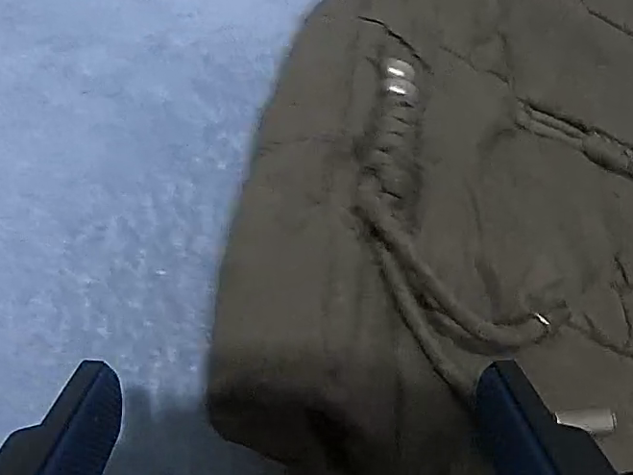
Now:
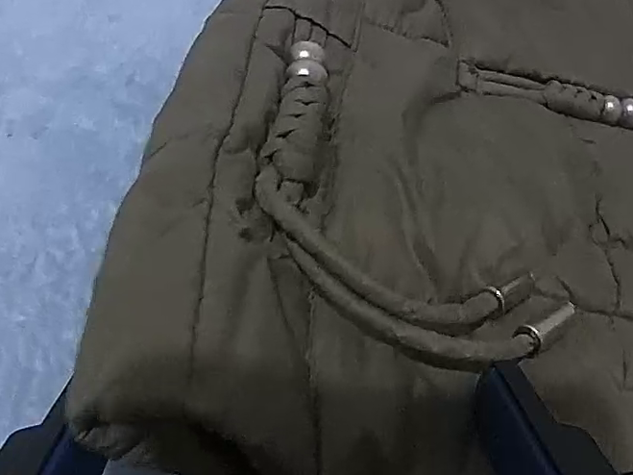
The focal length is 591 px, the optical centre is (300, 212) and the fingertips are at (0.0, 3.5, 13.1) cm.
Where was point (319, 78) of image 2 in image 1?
[414, 99]
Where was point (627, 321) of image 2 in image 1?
out of view
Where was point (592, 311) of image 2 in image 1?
[607, 346]
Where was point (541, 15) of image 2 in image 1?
[589, 67]
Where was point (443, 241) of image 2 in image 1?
[505, 268]
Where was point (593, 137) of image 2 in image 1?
[620, 191]
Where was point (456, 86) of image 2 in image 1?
[513, 122]
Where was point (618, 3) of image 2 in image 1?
out of view
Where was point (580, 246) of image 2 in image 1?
[604, 288]
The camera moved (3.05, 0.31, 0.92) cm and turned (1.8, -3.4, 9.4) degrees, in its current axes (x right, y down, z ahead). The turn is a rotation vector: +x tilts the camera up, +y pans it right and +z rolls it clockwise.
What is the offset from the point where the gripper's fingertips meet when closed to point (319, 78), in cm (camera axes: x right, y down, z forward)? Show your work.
In image 1: (414, 99)
Lens distortion: small
Corrected for the turn = (414, 99) rotated by (-1.8, 3.4, -9.4) degrees = (431, 97)
Shift in x = 431 − 319 = 112 px
Pixels from centre = 431 − 300 = 131 px
Depth = (focal length × move right − pixels from centre × move ahead) / shift = (591 × 3.05 − 131 × 0.92) / 112 = (1802.55 − 120.52) / 112 = 1682.03 / 112 = 15.0 cm
Right of the camera = (x − centre x) × depth / focal length = (319 − 300) × 15.0 / 591 = 0.5 cm
Down from the camera = (y − centre y) × depth / focal length = (78 − 212) × 15.0 / 591 = -3.4 cm
From the fingertips = (right, down, depth) − fingertips = (0.5, -3.4, 15.0) − (0.0, 3.5, 13.1) = (0.5, -6.9, 1.9) cm
Is that point where the fingertips would close? no
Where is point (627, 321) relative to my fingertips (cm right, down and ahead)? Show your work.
In image 1: out of view, so can't triangulate
Depth ≈ 14.0 cm
Right of the camera ≈ 8.8 cm
Down from the camera ≈ 2.9 cm
From the fingertips = (right, down, depth) − fingertips = (8.8, 2.9, 14.0) − (0.0, 3.5, 13.1) = (8.8, -0.6, 0.9) cm
Is that point where the fingertips would close? no
